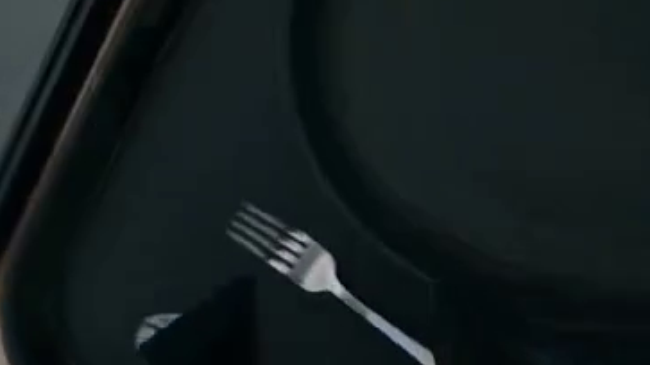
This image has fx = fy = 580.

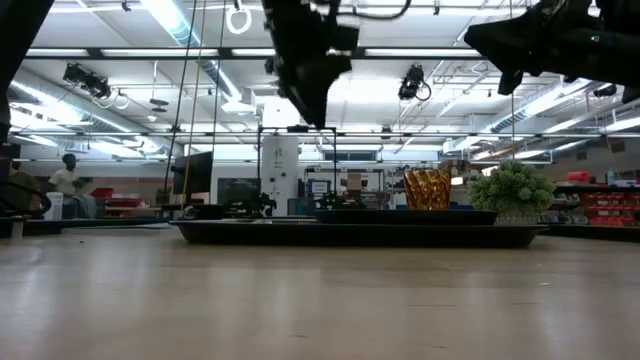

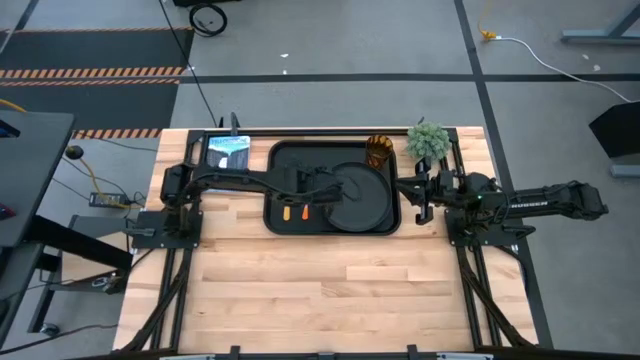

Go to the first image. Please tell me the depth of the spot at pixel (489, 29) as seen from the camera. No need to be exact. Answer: 25 cm.
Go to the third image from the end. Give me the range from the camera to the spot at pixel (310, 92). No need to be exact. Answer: 27 cm.
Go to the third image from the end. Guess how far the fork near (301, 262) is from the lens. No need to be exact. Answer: 26 cm.
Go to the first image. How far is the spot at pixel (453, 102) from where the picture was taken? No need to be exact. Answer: 25 cm.
